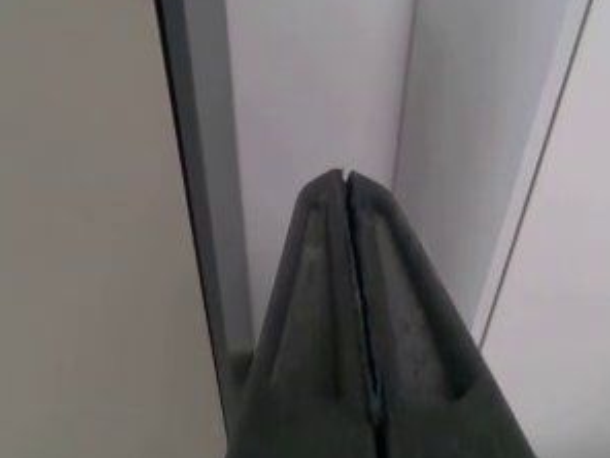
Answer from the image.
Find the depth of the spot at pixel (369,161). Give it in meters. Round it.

0.78 meters

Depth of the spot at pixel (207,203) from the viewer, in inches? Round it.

16 inches

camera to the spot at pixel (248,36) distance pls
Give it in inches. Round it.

26 inches

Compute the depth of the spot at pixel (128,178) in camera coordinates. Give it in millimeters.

392 millimeters

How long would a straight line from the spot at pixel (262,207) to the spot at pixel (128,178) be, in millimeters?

440 millimeters

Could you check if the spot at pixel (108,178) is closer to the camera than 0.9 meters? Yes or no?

Yes

